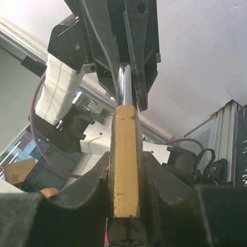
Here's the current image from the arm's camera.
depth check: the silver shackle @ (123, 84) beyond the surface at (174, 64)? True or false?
false
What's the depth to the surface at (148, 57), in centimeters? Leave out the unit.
20
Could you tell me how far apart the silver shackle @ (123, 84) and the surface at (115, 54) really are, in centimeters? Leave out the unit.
4
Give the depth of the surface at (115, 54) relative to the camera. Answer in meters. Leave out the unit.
0.17
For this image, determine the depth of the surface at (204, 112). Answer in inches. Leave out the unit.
30
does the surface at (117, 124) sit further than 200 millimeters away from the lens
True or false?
false
